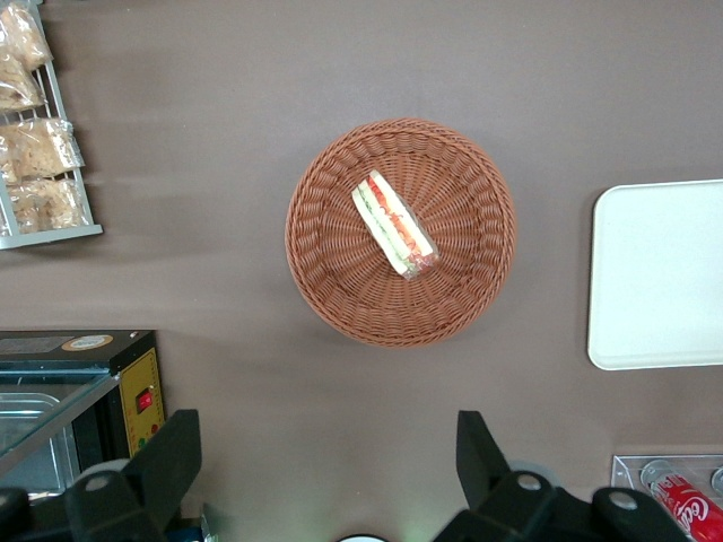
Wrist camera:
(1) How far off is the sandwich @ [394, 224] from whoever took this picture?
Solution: around 510 millimeters
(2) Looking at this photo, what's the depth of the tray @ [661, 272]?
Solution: around 611 millimeters
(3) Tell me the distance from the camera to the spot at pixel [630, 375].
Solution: around 646 millimeters
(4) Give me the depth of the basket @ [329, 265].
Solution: around 613 millimeters
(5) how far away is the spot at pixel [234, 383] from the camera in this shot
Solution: around 669 millimeters
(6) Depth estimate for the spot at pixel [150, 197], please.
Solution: around 613 millimeters
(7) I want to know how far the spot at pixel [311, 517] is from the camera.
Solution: around 714 millimeters
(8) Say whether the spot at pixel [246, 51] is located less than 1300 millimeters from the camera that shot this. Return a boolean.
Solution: true
